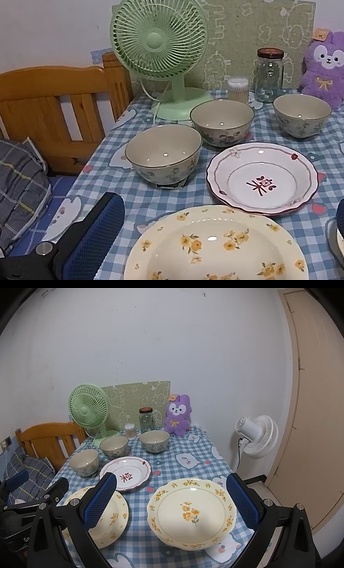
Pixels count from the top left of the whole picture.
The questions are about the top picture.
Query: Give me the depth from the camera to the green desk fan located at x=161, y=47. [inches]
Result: approx. 19.4 inches
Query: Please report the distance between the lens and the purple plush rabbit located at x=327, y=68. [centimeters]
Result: approx. 55.2 centimeters
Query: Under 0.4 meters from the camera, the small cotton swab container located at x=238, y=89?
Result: no
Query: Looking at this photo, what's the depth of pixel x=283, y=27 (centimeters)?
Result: approx. 61.2 centimeters
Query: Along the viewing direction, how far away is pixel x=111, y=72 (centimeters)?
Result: approx. 74.3 centimeters
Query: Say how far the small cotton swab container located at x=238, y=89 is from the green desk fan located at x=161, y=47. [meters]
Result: approx. 0.228 meters
